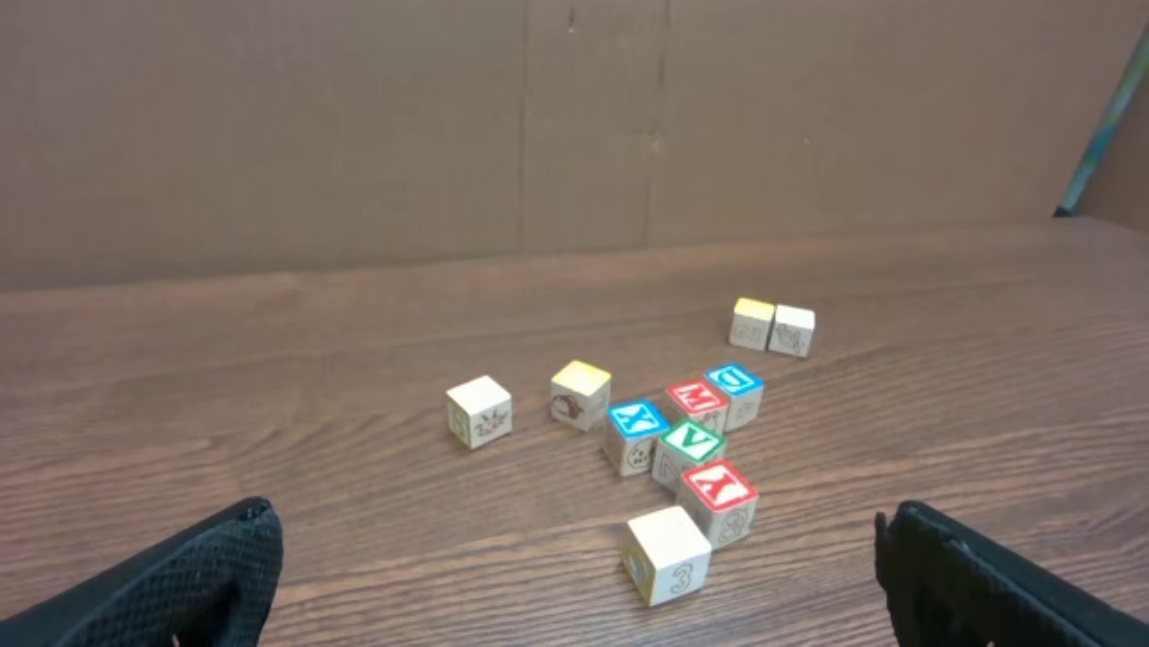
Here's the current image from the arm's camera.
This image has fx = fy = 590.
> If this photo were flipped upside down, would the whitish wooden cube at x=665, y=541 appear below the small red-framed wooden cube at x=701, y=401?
no
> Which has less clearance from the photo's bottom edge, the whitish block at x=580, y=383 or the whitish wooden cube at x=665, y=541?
the whitish wooden cube
